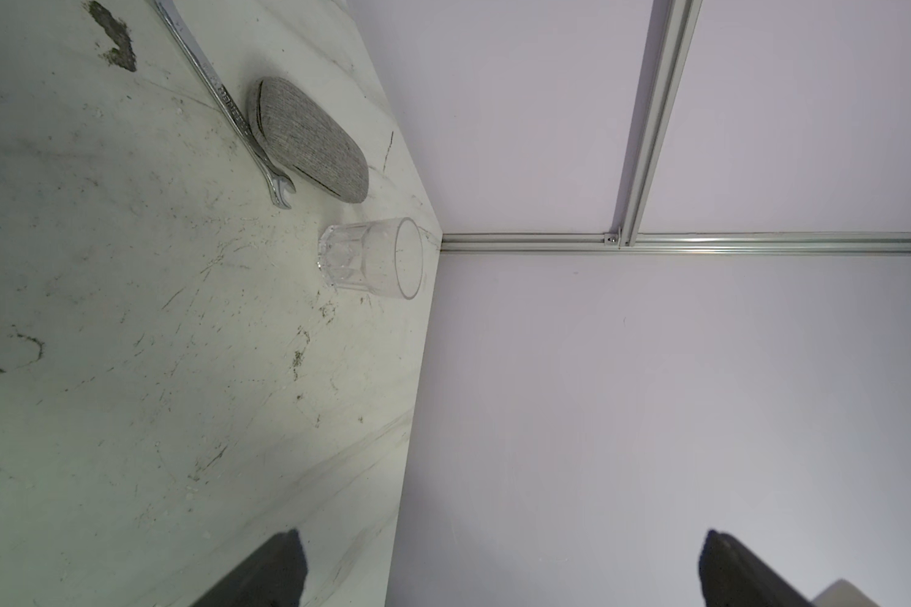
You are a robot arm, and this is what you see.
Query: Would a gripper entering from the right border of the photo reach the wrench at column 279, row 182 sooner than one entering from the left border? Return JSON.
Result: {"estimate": "no"}
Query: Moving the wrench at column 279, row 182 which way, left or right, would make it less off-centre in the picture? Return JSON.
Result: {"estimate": "right"}
